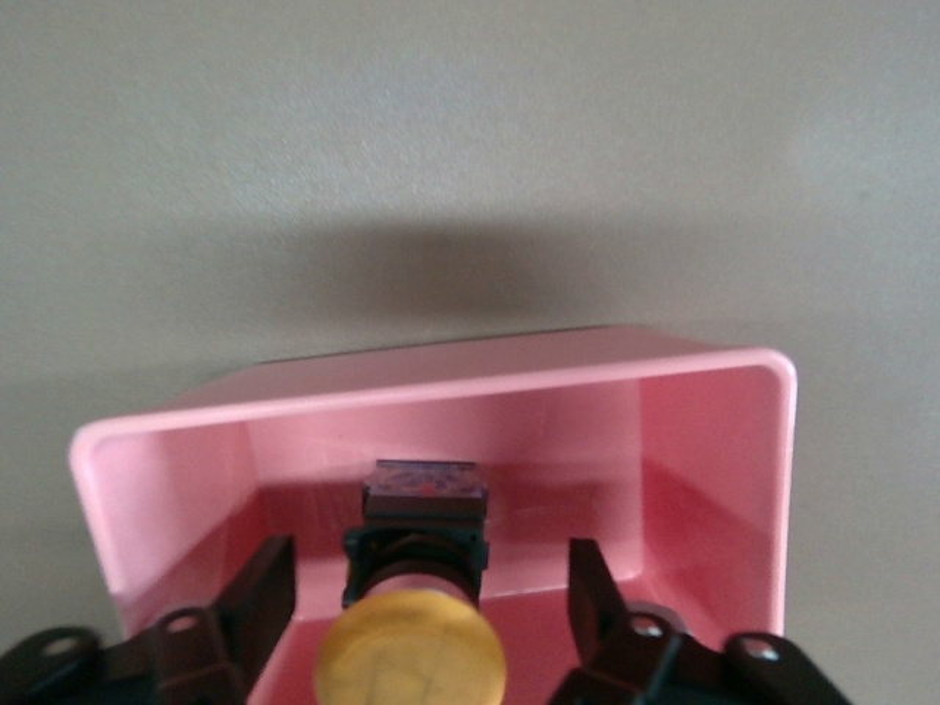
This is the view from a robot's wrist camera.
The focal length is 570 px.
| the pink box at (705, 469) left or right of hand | right |
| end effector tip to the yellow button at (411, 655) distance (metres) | 0.06 |
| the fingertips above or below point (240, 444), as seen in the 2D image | below |
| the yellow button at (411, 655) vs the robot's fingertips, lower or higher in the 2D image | lower |
